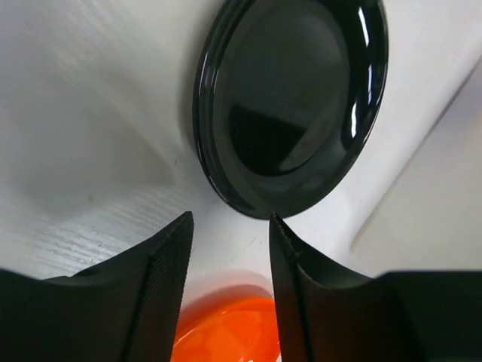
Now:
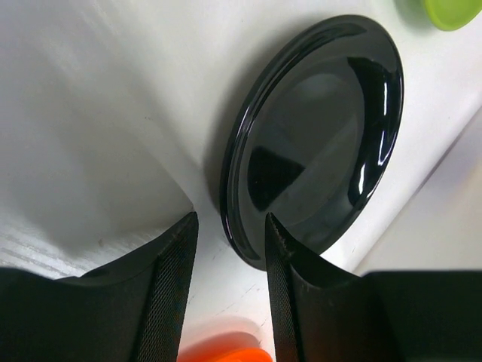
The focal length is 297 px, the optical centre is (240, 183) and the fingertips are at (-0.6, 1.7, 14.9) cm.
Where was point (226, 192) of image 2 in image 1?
[202, 151]
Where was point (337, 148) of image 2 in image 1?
[322, 90]
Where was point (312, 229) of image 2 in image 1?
[307, 177]
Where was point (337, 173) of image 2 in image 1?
[326, 118]
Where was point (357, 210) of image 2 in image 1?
[354, 154]
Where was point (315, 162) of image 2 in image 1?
[301, 109]
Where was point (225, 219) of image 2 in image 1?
[209, 178]
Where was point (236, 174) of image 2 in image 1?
[210, 132]
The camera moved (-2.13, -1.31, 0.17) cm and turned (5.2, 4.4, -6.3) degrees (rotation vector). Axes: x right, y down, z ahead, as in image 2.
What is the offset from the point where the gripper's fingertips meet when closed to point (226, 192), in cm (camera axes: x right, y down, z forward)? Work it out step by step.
Same point in image 1: (202, 151)
Lens distortion: small
Without the rotation = (202, 151) rotated by (-5.2, -4.4, 6.3) degrees = (181, 173)
Parallax in x = 181 - 226 = -45 px
Pixels from centre = 181 - 240 = -59 px
Depth = (focal length * move right - pixels from centre * move ahead) / parallax = (297 * (-2.13) - (-59) * 0.17) / (-45) = (-632.61 - (-10.03)) / (-45) = -622.58 / (-45) = 13.8 cm
Right of the camera = (x - centre x) * depth / focal length = (226 - 240) * 13.8 / 297 = -0.7 cm
Down from the camera = (y - centre y) * depth / focal length = (192 - 183) * 13.8 / 297 = 0.4 cm
Offset = (right, down, depth) - fingertips = (-0.7, 0.4, 13.8) - (-0.6, 1.7, 14.9) = (-0.1, -1.3, -1.1) cm
If I closed now, would that point be between the fingertips? maybe
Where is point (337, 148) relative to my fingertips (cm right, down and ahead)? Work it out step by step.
Same point in image 1: (322, 90)
Lens distortion: small
Without the rotation = (322, 90) rotated by (-5.2, -4.4, 6.3) degrees = (304, 128)
Parallax in x = 304 - 337 = -33 px
Pixels from centre = 304 - 240 = 64 px
Depth = (focal length * move right - pixels from centre * move ahead) / parallax = (297 * (-2.13) - 64 * 0.17) / (-33) = (-632.61 - 10.88) / (-33) = -643.49 / (-33) = 19.5 cm
Right of the camera = (x - centre x) * depth / focal length = (337 - 240) * 19.5 / 297 = 6.4 cm
Down from the camera = (y - centre y) * depth / focal length = (148 - 183) * 19.5 / 297 = -2.3 cm
Offset = (right, down, depth) - fingertips = (6.4, -2.3, 19.5) - (-0.6, 1.7, 14.9) = (7.0, -4.0, 4.6) cm
If I closed now, would that point be between the fingertips? no
